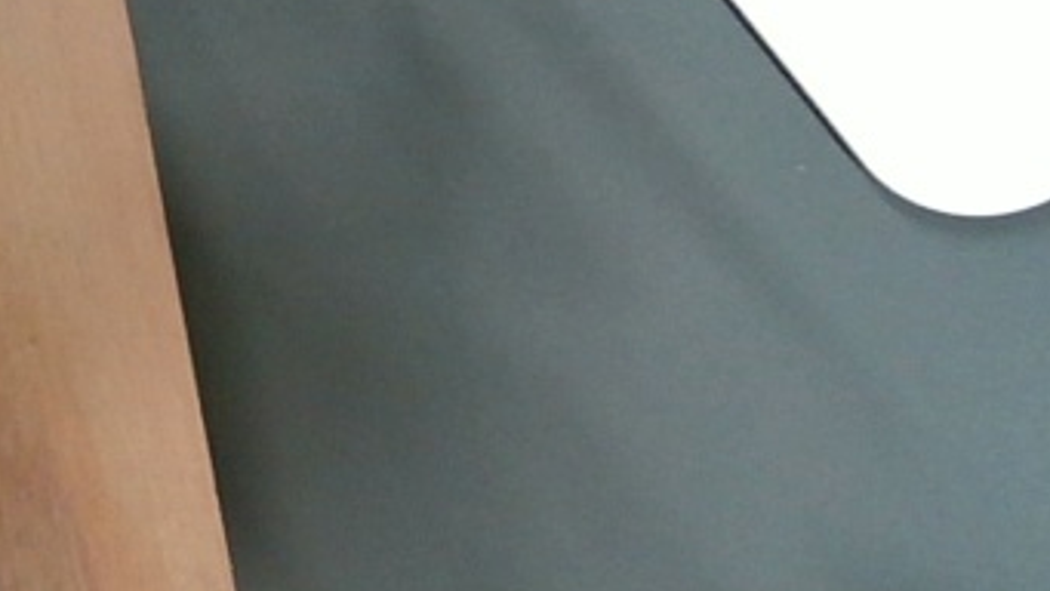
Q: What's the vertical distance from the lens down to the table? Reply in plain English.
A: The lens's height over the table is 0.356 meters.
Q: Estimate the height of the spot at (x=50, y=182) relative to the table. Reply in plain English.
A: The spot at (x=50, y=182) is 0.195 meters above the table.
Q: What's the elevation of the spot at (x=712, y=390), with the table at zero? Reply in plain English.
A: Relative to the table, the height of the spot at (x=712, y=390) is 0.000 meters.
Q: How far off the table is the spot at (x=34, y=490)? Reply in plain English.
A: Relative to the table, the height of the spot at (x=34, y=490) is 0.218 meters.
